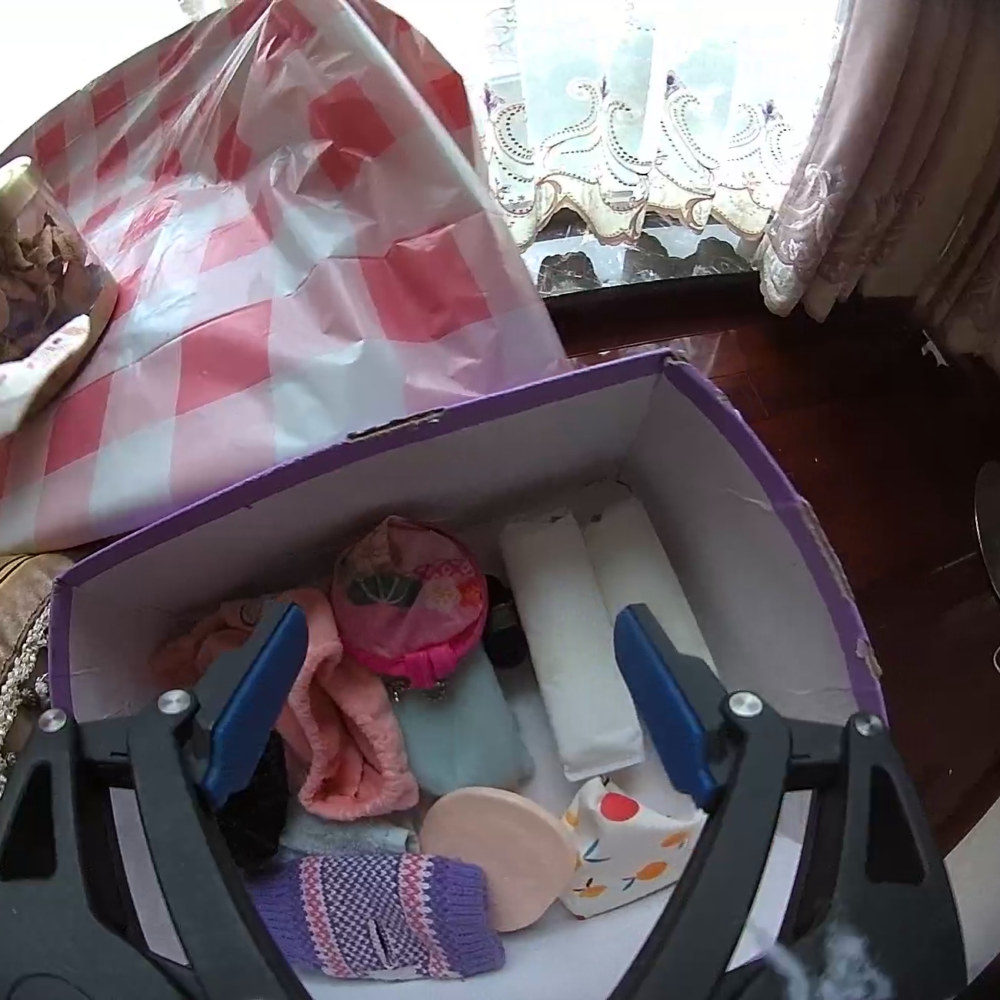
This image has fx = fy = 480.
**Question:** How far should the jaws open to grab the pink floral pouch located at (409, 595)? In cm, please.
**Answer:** I'd estimate 7 centimeters.

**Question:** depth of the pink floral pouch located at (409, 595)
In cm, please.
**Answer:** Somewhere near 20 centimeters.

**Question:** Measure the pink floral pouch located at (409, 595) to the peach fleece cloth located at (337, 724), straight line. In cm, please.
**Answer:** It's about 7 centimeters.

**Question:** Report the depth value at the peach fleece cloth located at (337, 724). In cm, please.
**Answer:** That's 20 centimeters.

